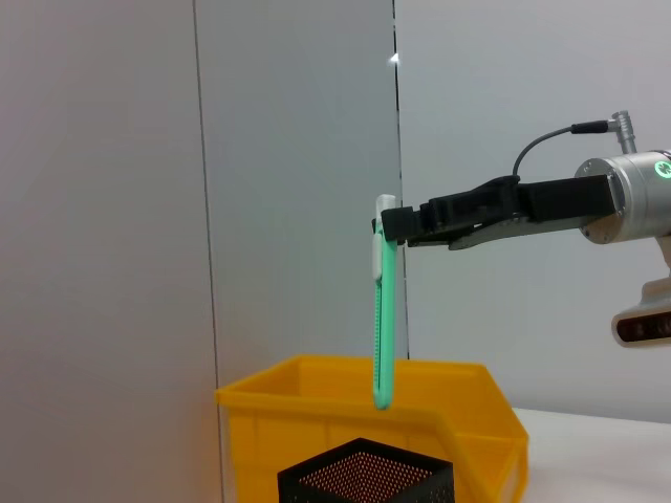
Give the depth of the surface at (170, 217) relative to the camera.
Approximately 516 millimetres.
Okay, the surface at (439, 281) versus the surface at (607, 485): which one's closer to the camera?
The surface at (607, 485).
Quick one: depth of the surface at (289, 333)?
Approximately 655 millimetres.
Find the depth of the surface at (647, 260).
Approximately 755 millimetres.
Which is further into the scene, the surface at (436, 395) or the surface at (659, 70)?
The surface at (659, 70).
